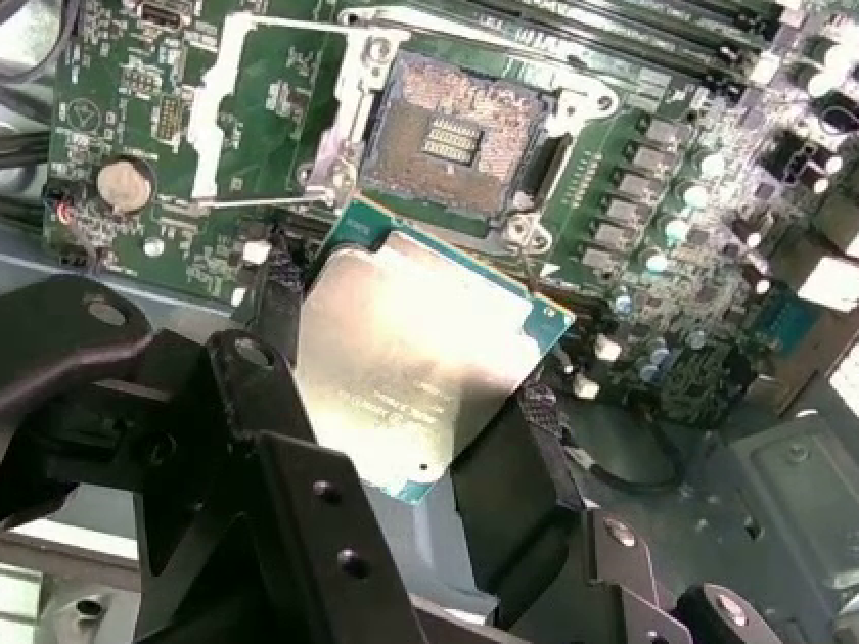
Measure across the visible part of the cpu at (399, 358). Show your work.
True span ≈ 4.1 cm
Endpoints: (301, 304), (496, 412)
Span in pixels = √((496 - 301)² + (412 - 304)²) = 223 px
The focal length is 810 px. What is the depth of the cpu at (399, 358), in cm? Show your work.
Distance from the camera = focal length × true span / span in pixels = 810 × 4.1 / 223 = 14.9 cm
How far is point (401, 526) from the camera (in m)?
0.264
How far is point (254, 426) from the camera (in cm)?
9.7
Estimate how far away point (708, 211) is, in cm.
30.9
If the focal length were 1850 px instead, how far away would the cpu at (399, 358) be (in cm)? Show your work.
Distance from the camera = focal length × true span / span in pixels = 1850 × 4.1 / 223 = 34.0 cm
